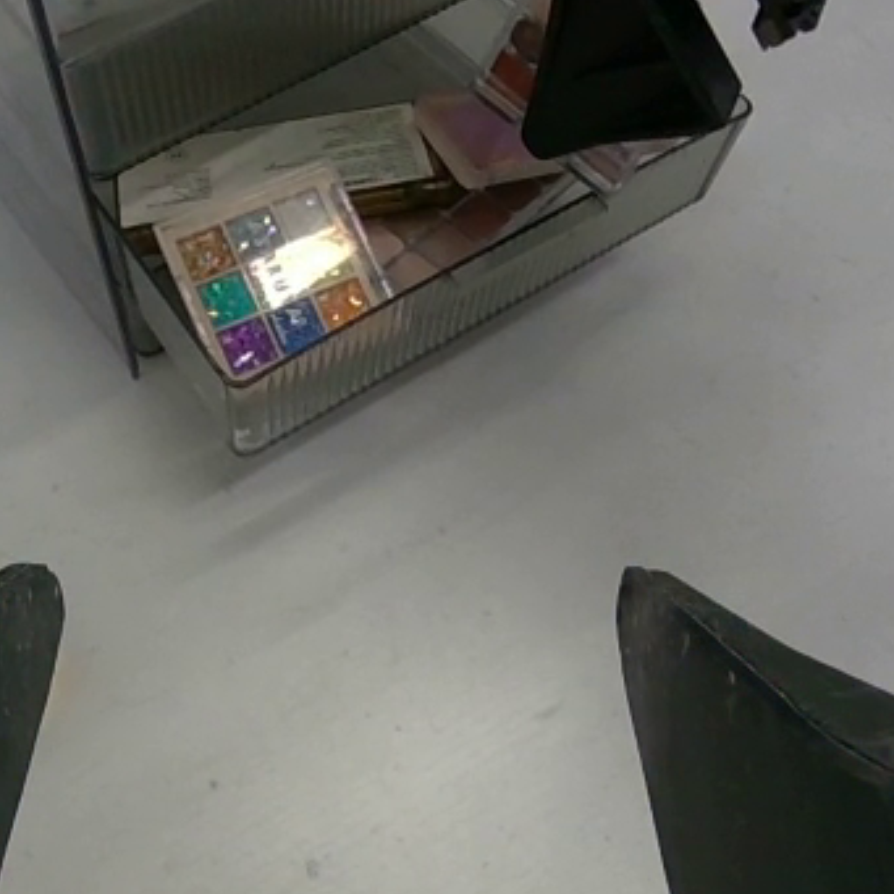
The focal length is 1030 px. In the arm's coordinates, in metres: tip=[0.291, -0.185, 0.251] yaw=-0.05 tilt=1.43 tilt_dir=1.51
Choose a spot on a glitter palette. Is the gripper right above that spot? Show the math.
Glitter palette: at (271, 271)
Spot straight below the gripper: (314, 885)
Offset right in the picture: about -0.023 m
Offset up in the picture: about 0.197 m
Picture right, in the arm's axes = (cos(yaw), sin(yaw)) = (cos(-0.05), sin(-0.05)) = (0.999, -0.050)
Picture up, in the arm's axes = (-sin(yaw), cos(yaw)) = (0.050, 0.999)
Move = offset right * picture right + offset up * picture up = -0.023 * (0.999, -0.050) + 0.197 * (0.050, 0.999) = (-0.013, 0.198) m
New position = tip + move = (0.291, -0.185) + (-0.013, 0.198) = (0.278, 0.013) m
Length of the move = sqrt((-0.013)^2 + 0.198^2) = 0.198 m
Lined up (within 0.02 m)? 0.198 >= 0.02, so no
